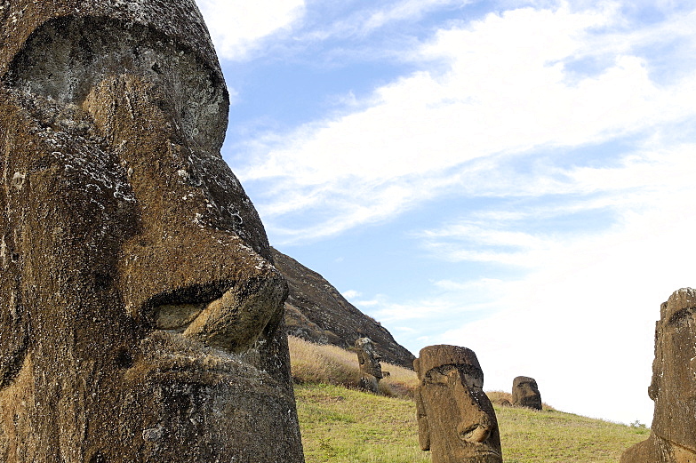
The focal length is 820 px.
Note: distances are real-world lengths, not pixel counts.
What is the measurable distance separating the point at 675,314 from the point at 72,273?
36.8 ft

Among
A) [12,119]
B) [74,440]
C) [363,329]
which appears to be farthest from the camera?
[363,329]

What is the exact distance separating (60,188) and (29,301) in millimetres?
483

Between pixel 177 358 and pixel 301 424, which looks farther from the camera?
pixel 301 424

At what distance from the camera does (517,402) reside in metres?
33.9

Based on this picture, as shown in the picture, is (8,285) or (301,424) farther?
(301,424)

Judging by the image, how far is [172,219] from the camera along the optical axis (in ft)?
11.1

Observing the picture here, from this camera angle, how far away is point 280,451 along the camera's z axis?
10.4 feet

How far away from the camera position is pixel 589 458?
59.2 ft

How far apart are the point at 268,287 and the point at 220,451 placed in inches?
25.4

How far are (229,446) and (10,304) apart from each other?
3.93 feet

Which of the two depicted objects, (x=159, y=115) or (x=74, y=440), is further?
(x=159, y=115)

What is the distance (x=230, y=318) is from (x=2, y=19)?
77.3 inches

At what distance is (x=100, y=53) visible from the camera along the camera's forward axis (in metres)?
3.95

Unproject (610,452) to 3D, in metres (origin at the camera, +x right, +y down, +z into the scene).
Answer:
(5.99, 5.06, 18.60)

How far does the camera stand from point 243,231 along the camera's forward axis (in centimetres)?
364

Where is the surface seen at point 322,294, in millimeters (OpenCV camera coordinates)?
(-1941, 4751, 61339)

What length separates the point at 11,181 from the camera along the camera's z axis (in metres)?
3.51

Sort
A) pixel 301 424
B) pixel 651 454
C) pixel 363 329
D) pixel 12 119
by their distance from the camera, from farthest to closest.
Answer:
pixel 363 329, pixel 301 424, pixel 651 454, pixel 12 119

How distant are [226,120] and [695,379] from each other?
9985mm

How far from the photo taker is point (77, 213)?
334cm

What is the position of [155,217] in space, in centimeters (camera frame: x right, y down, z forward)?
(-81, -6, 344)

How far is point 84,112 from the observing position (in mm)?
3825
